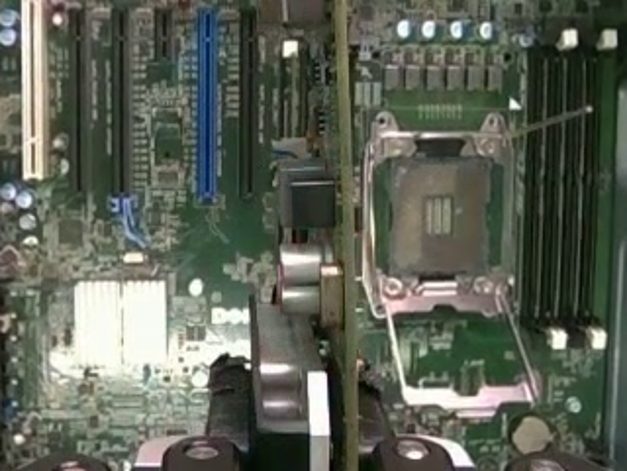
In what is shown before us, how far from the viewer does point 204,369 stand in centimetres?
39.0

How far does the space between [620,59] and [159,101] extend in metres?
0.230

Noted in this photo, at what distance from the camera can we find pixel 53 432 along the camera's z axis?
38.6 centimetres

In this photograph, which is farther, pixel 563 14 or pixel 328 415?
pixel 563 14

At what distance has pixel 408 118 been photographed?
15.13 inches

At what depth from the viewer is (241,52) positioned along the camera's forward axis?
1.194 feet

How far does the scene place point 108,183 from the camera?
0.370 m

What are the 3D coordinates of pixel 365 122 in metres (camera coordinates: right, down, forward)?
(0.025, -0.056, 0.381)

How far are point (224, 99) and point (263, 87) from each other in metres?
0.020

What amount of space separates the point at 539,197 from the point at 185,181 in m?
0.178

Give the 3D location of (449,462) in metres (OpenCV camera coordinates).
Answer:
(0.019, 0.031, 0.112)

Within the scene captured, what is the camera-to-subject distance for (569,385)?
16.48 inches

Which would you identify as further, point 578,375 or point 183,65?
point 578,375

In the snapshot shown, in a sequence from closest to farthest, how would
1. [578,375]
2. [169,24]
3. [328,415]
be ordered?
[328,415] < [169,24] < [578,375]

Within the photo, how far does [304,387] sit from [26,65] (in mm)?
276

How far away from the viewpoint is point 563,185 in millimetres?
399

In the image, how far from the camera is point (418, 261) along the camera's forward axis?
39.4cm
